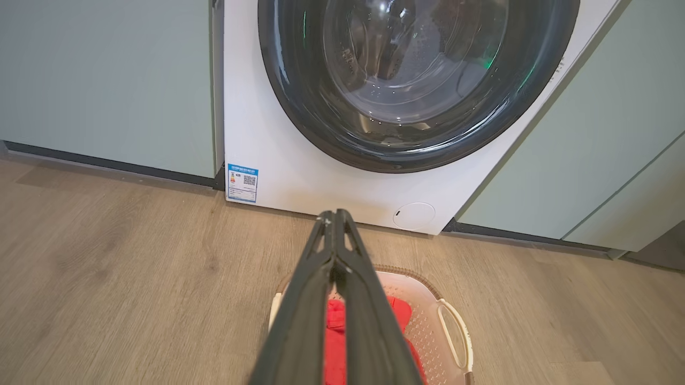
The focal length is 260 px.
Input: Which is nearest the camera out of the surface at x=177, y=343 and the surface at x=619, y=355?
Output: The nearer to the camera, of the surface at x=177, y=343 and the surface at x=619, y=355, is the surface at x=177, y=343.
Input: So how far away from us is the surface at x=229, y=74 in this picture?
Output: In this image, the depth of the surface at x=229, y=74 is roughly 45.4 cm.
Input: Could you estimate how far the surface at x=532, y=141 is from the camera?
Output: The photo places the surface at x=532, y=141 at a depth of 58.7 cm.
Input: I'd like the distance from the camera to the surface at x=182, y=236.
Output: By my estimate, the surface at x=182, y=236 is 59.0 cm from the camera.
